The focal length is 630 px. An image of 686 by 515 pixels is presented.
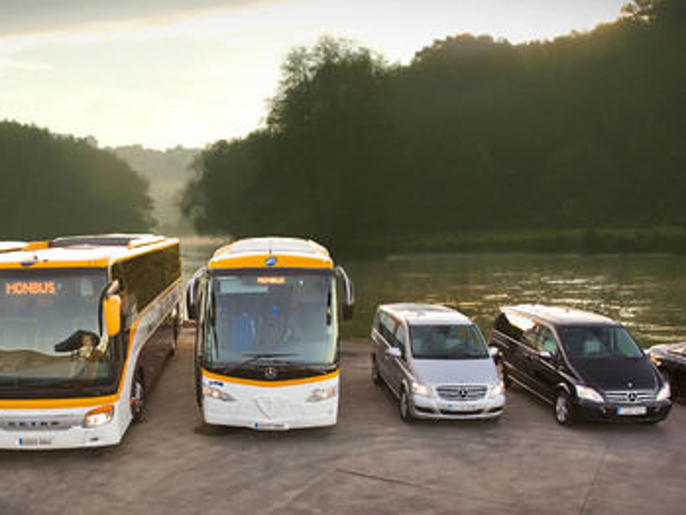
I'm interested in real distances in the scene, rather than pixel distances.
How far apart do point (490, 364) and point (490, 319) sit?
19456 mm

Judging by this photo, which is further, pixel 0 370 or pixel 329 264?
pixel 329 264

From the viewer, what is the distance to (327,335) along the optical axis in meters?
10.6

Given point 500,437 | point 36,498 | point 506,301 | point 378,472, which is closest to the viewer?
point 36,498

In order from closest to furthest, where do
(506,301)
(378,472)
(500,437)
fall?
(378,472) → (500,437) → (506,301)

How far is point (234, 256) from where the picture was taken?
1093 cm

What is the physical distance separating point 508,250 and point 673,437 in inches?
2534

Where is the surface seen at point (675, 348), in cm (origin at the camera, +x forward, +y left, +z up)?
(1481, -712, -199)

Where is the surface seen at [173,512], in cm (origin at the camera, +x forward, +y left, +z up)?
(797, 221, -331)

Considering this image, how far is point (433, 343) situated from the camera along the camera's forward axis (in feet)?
42.2

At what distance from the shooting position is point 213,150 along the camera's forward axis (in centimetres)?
7540

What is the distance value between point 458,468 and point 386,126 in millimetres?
56519

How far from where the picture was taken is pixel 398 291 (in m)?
42.0

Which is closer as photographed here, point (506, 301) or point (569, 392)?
point (569, 392)

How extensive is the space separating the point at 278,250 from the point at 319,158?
51097mm

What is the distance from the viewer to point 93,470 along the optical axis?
921 centimetres

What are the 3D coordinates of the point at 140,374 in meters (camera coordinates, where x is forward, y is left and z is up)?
(11.29, 3.77, -2.17)

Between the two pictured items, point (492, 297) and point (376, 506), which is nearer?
point (376, 506)

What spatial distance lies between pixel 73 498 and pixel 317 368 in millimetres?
4169

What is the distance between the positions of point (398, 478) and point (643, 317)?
1085 inches

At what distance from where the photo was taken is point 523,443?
11.3 metres

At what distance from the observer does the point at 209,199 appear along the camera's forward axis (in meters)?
70.3

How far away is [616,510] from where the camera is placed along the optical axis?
8.77 metres
